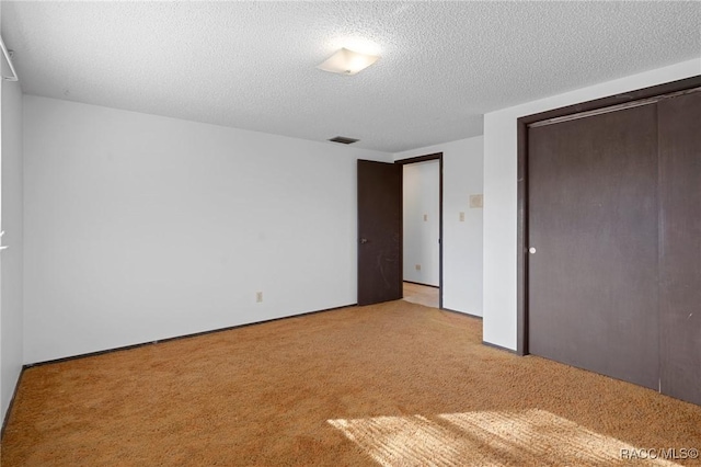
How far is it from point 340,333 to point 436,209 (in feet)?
12.0

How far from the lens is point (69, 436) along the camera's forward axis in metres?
2.10

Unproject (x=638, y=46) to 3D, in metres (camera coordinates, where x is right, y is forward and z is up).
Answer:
(1.72, 2.26, 1.12)

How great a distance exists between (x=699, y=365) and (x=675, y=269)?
0.62 metres

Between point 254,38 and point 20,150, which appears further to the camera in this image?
point 20,150

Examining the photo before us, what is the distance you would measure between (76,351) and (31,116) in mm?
2015

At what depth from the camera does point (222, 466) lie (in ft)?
6.00

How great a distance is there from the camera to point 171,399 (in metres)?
2.53

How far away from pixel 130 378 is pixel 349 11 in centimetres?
294

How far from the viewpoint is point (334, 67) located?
241 centimetres

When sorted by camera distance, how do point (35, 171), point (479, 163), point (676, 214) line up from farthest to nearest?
point (479, 163) → point (35, 171) → point (676, 214)

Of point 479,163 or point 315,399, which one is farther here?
point 479,163

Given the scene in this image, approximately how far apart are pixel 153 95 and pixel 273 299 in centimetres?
250

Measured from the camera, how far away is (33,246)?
122 inches

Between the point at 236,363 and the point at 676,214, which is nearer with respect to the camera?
the point at 676,214

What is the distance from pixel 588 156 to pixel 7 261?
415 centimetres

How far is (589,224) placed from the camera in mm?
2965

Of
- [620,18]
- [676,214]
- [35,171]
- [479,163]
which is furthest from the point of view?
[479,163]

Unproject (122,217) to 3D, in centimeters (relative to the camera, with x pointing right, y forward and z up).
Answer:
(-214, 352, 15)

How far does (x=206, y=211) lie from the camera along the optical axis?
402 centimetres

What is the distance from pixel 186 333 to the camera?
389 cm

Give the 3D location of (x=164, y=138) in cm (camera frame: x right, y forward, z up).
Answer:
(-185, 376, 95)

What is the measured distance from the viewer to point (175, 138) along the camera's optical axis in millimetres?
3820
